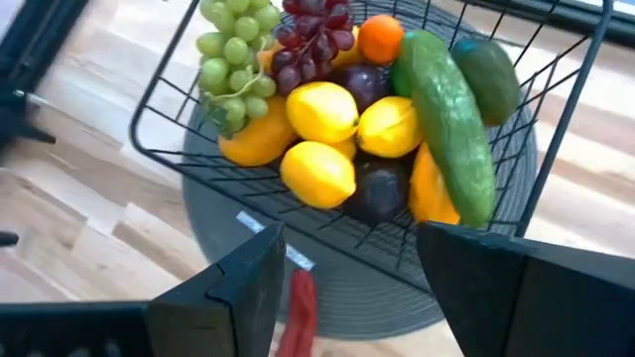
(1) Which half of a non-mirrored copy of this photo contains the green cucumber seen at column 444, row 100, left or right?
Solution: right
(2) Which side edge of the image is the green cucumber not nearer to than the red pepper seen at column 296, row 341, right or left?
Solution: left
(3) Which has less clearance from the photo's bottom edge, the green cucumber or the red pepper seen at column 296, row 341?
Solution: the red pepper
